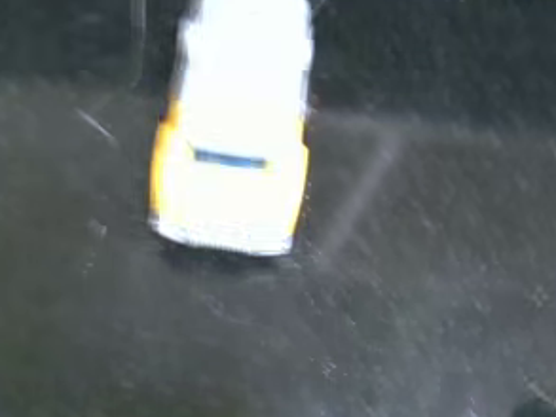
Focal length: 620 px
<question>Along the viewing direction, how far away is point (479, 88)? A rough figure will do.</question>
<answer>Looks like 34 cm.</answer>
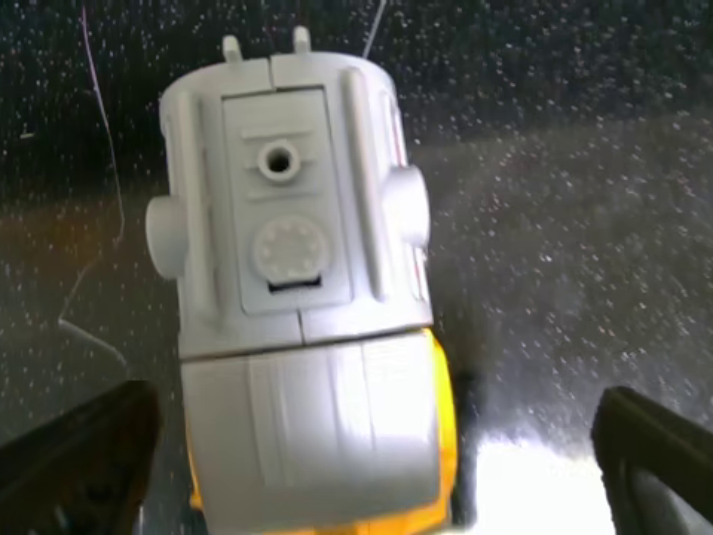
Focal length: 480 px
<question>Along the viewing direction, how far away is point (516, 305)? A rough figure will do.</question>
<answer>Looks like 15 cm.</answer>
